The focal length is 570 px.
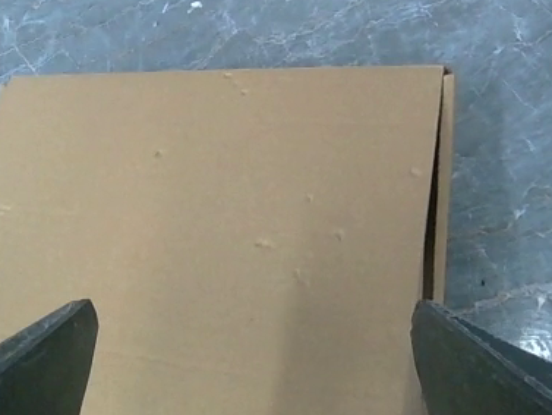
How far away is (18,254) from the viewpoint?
0.265m

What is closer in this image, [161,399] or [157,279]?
[161,399]

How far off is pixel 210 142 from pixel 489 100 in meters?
0.155

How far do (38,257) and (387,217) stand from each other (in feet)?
0.520

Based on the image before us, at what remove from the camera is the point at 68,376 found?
12.7 cm

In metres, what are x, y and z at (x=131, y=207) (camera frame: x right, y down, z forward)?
(-0.067, 0.000, 0.263)

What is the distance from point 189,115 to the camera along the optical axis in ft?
0.942

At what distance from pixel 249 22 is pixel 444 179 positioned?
18.8 centimetres

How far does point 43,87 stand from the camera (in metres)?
0.330

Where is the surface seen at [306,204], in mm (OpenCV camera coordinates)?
(13, -1, 239)

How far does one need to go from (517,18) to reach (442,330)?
0.822ft

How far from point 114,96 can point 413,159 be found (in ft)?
0.542

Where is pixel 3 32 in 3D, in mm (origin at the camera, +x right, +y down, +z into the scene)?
(-208, -133, 435)

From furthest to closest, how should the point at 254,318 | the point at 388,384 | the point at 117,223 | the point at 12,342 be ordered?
the point at 117,223 → the point at 254,318 → the point at 388,384 → the point at 12,342

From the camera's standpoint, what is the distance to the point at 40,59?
0.419 meters

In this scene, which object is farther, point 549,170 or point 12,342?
point 549,170

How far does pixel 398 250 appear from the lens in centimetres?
21.7

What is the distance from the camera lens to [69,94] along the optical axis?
1.052 feet

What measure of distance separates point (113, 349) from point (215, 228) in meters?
0.065

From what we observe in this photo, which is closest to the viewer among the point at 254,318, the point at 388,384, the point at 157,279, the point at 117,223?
the point at 388,384

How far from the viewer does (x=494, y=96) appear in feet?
1.031

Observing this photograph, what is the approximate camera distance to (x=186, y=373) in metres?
0.211

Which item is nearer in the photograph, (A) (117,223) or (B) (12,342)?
(B) (12,342)
